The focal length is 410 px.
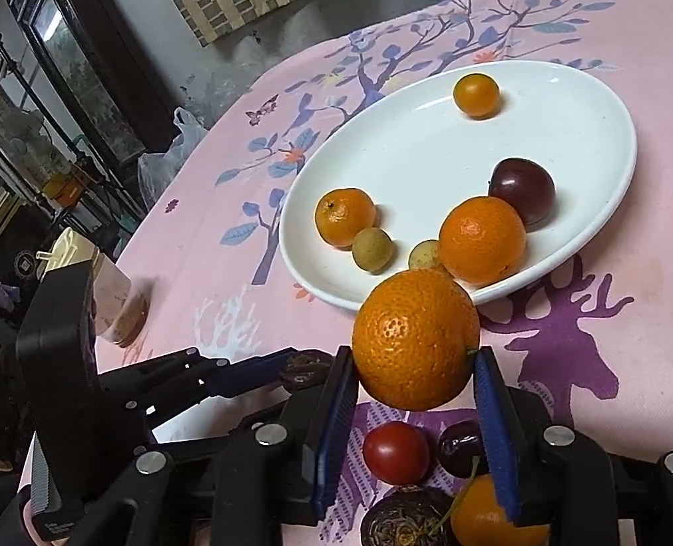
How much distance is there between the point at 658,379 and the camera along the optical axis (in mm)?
134

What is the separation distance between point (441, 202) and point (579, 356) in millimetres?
145

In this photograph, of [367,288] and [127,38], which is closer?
[367,288]

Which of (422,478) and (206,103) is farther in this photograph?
(206,103)

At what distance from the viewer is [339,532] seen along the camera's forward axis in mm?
178

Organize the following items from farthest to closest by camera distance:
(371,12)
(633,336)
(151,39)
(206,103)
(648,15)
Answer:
(151,39) → (206,103) → (371,12) → (648,15) → (633,336)

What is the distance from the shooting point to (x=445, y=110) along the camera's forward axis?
1.086 ft

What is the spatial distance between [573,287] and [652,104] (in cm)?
17.4

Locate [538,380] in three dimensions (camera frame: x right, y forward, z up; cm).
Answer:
(9.2, 17.0, -5.2)

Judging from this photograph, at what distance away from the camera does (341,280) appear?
0.27m

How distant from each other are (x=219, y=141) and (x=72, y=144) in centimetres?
188.4

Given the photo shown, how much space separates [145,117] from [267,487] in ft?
5.62

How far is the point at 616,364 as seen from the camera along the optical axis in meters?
0.15

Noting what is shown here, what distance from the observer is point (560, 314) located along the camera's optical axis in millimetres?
182

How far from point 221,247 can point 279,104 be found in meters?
0.28

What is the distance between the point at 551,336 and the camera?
0.587 ft

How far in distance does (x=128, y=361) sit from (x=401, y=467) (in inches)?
13.04

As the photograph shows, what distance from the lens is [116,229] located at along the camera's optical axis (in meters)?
2.35

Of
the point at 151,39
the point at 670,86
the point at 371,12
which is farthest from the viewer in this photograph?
the point at 151,39

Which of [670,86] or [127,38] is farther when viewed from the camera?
[127,38]

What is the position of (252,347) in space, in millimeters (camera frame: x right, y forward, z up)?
(-62, 290, -53)

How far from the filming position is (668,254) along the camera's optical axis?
0.16 meters

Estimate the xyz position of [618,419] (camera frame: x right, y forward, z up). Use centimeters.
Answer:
(11.7, 13.6, -6.6)
